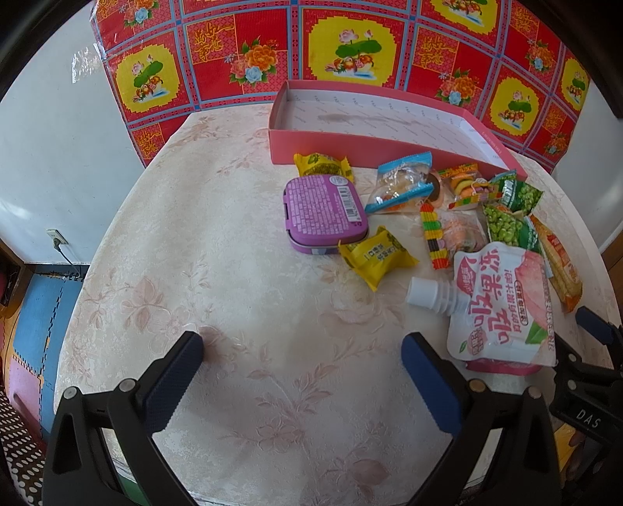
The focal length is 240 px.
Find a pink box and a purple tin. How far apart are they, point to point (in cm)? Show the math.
Pink box: at (373, 125), depth ≈ 23.3 cm
Purple tin: at (325, 215), depth ≈ 13.6 cm
Offset across the image ≈ 15.0 cm
Depth offset = 23.3 - 13.6 = 9.7 cm
Straight-line distance = √(offset across the image² + depth offset²) = √(15.0² + 9.7²) = 17.9 cm
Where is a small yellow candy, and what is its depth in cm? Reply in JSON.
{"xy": [379, 253], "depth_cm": 12.2}
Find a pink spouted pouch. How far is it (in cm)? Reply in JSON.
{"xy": [507, 274], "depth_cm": 9.9}
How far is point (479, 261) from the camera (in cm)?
11.2
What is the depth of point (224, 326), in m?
0.117
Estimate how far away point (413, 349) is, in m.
0.095
